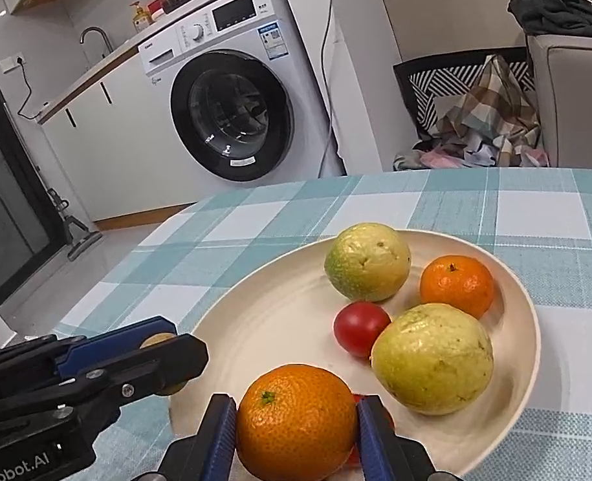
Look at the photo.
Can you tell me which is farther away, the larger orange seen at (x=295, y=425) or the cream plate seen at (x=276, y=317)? The cream plate is further away.
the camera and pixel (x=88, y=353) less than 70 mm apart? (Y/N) N
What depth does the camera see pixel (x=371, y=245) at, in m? Maybe 0.220 m.
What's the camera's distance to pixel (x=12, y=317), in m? I'd say 1.769 m.
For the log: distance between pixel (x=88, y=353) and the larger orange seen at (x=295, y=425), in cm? Close to 11.3 cm.
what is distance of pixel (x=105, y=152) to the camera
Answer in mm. About 1865 mm from the camera.
